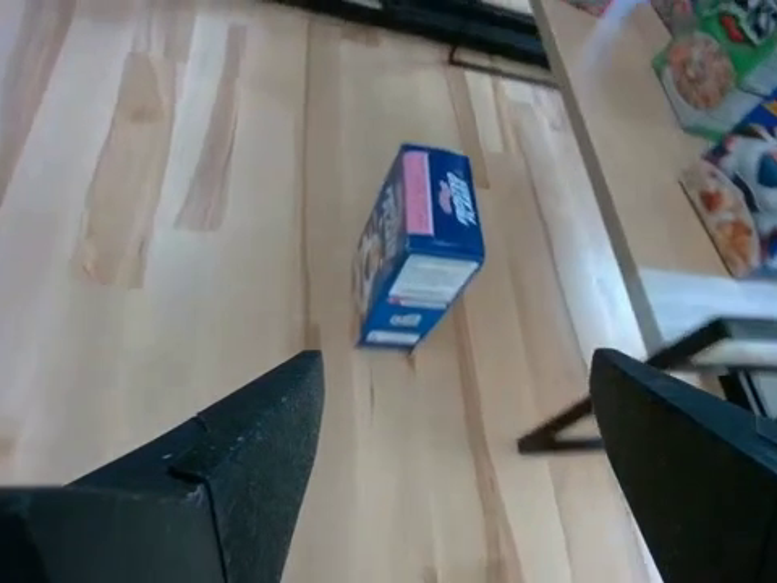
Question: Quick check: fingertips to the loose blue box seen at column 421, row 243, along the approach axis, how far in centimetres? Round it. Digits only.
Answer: 15

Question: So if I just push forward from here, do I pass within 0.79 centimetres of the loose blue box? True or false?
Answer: False

